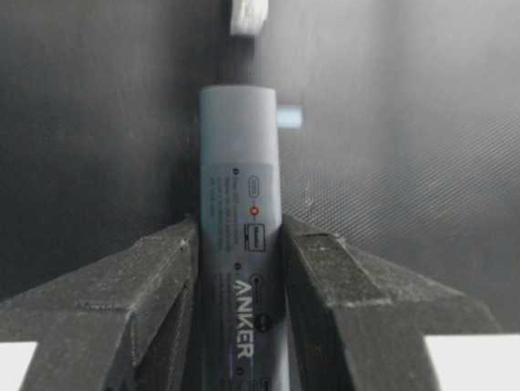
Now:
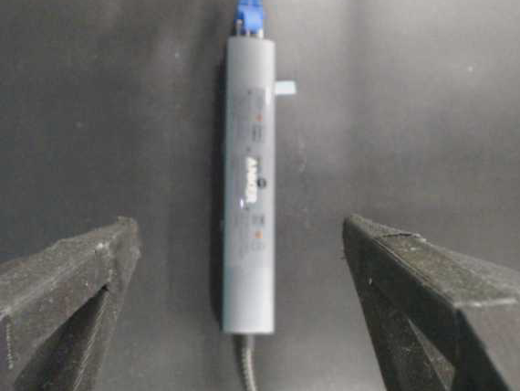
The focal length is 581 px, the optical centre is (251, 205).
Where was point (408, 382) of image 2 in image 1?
on the gripper
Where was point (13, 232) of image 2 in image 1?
out of view
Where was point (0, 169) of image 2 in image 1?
out of view
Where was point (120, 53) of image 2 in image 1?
out of view
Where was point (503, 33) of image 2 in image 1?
out of view
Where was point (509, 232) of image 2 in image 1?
out of view
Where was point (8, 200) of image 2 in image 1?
out of view
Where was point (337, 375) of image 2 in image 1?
out of view
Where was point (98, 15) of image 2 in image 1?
out of view
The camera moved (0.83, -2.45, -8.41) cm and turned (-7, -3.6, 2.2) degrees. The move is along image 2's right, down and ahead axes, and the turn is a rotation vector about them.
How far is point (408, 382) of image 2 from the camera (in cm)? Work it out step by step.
Match in image 1: it moves with the camera, so can't triangulate
Depth ~ 12.1 cm
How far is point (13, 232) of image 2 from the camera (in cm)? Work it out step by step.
Match in image 1: out of view, so can't triangulate
Depth ~ 25.6 cm
